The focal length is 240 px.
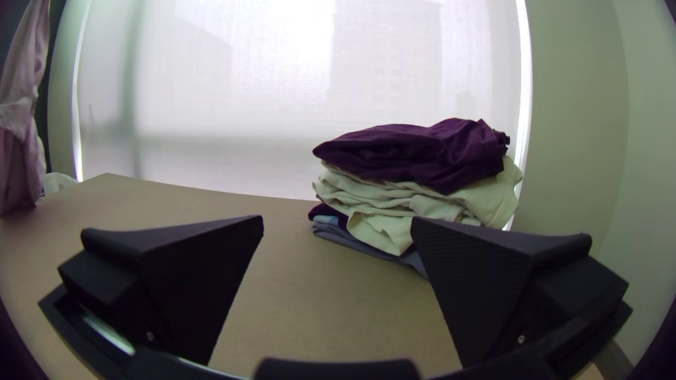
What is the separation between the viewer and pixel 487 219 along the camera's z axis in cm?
24.8

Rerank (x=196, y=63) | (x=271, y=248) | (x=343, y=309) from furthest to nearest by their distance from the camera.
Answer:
(x=196, y=63) > (x=271, y=248) > (x=343, y=309)

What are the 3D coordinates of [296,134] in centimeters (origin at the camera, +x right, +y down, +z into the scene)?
(-11.2, -7.0, 62.6)

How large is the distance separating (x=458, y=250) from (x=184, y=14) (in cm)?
89.3

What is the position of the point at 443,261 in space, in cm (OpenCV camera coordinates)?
(3.8, 3.6, 7.7)

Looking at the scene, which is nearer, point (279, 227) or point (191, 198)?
point (279, 227)

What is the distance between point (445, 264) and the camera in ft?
0.247

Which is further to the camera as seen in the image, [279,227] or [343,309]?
[279,227]

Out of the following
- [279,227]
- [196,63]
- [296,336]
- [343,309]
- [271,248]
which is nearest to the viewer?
[296,336]

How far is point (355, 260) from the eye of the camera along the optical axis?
338 millimetres

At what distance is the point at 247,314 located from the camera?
0.210 metres

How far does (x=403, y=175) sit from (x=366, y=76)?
0.362 meters

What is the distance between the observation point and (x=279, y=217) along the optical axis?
0.465m

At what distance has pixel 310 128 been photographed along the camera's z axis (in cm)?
62.1

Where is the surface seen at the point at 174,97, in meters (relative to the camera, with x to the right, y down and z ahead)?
(-0.523, -0.203, 0.622)

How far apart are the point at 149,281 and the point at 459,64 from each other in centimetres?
70.9

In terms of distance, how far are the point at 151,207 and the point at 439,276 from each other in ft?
1.937

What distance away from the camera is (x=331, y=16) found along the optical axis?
21.92 inches

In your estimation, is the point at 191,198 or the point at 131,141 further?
the point at 131,141

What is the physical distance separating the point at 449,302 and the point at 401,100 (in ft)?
1.896

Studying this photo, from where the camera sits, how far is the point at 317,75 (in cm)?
59.3

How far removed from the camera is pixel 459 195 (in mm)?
263

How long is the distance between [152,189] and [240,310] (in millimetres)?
534
